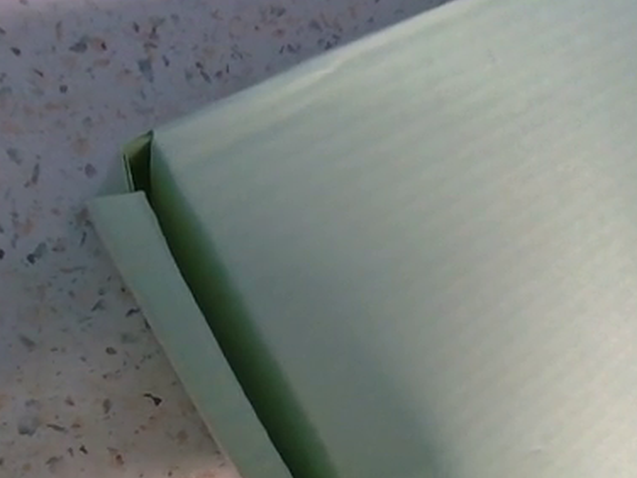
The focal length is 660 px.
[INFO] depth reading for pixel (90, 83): 12.4 cm
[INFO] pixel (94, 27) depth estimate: 12.5 cm
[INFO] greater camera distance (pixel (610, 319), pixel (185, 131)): pixel (610, 319)
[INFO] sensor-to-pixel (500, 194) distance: 11.2 cm
